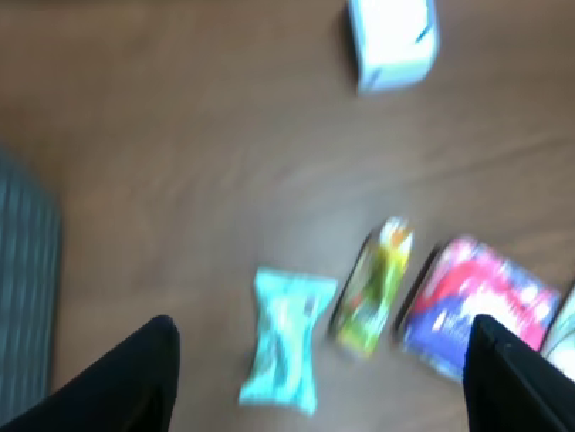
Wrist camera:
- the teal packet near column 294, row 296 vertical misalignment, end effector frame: down: 25 cm
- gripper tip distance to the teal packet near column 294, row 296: 39 cm
